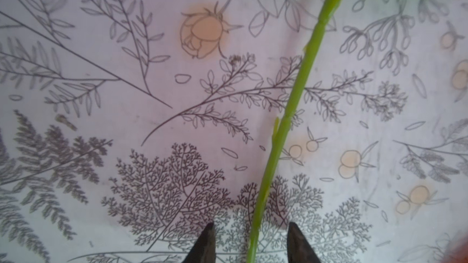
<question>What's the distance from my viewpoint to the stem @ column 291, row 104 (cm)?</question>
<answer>8.7 cm.</answer>
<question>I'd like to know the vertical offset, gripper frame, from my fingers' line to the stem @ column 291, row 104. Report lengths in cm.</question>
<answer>You need 5.7 cm up.</answer>
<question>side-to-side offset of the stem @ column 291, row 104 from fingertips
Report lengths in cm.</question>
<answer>2.0 cm to the right, more or less.</answer>
